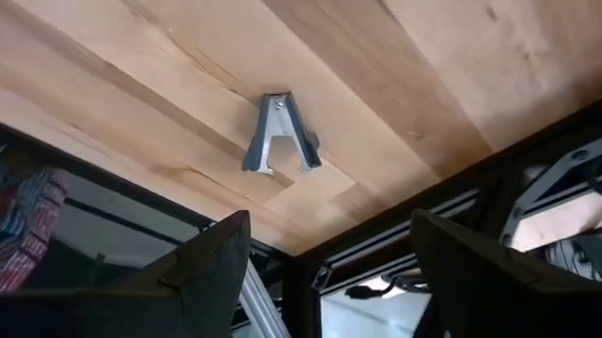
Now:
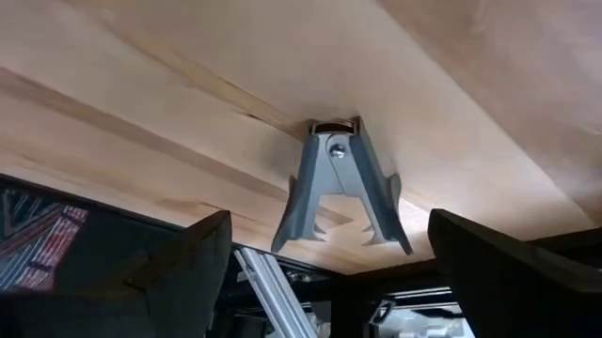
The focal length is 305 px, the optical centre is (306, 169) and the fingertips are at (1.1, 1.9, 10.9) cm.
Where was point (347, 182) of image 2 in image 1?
[285, 129]
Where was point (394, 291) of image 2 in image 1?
[328, 258]
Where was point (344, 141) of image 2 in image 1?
[282, 101]
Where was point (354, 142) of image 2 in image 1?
[287, 101]
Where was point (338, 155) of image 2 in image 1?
[279, 109]
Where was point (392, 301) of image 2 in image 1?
[328, 268]
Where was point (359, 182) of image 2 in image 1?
[293, 130]
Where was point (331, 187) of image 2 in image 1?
[276, 131]
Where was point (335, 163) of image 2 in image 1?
[278, 115]
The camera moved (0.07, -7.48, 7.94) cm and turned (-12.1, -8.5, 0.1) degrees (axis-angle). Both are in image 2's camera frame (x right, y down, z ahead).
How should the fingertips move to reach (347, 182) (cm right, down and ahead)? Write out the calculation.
Match in image 1: (285, 129)
Lens distortion: small
With the camera's turn undone = (285, 129) rotated by (12.1, 8.5, -0.1) degrees = (330, 60)
Parallax in y = 60 - 182 = -122 px
Pixels from centre = 60 - 169 = -109 px
Depth = (focal length · move down - pixels from centre · move ahead) / parallax = (305 · (-7.48) - (-109) · 7.94) / (-122) = (-2281.4 - (-865.46)) / (-122) = -1415.94 / (-122) = 11.6 cm
Right of the camera = (x - centre x) · depth / focal length = (347 - 306) · 11.6 / 305 = 1.6 cm
Down from the camera = (y - centre y) · depth / focal length = (182 - 169) · 11.6 / 305 = 0.5 cm
From the fingertips = (right, down, depth) - fingertips = (1.6, 0.5, 11.6) - (1.1, 1.9, 10.9) = (0.5, -1.4, 0.7) cm
Is that point where the fingertips would close? maybe
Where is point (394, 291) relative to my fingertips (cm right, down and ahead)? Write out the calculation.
Match in image 1: (328, 258)
Lens distortion: small
With the camera's turn undone = (328, 258) rotated by (12.1, 8.5, -0.1) degrees = (373, 192)
Parallax in y = 192 - 291 = -99 px
Pixels from centre = 192 - 169 = 23 px
Depth = (focal length · move down - pixels from centre · move ahead) / parallax = (305 · (-7.48) - 23 · 7.94) / (-99) = (-2281.4 - 182.62) / (-99) = -2464.02 / (-99) = 24.9 cm
Right of the camera = (x - centre x) · depth / focal length = (394 - 306) · 24.9 / 305 = 7.2 cm
Down from the camera = (y - centre y) · depth / focal length = (291 - 169) · 24.9 / 305 = 10.0 cm
From the fingertips = (right, down, depth) - fingertips = (7.2, 10.0, 24.9) - (1.1, 1.9, 10.9) = (6.1, 8.1, 14.0) cm
Is that point where the fingertips would close? no
